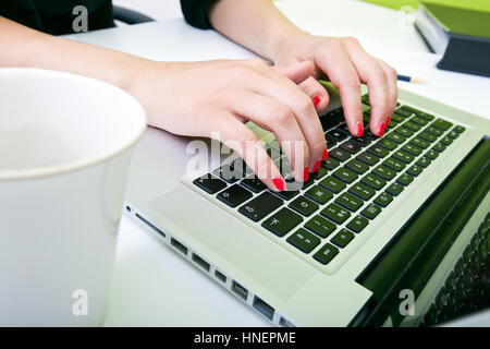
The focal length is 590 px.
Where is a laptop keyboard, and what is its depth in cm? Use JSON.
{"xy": [337, 180], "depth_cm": 45.6}
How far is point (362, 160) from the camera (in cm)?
49.1
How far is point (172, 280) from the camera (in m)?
0.376
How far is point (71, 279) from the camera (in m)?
0.301
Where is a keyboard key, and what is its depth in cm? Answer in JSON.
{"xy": [260, 206], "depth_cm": 41.6}
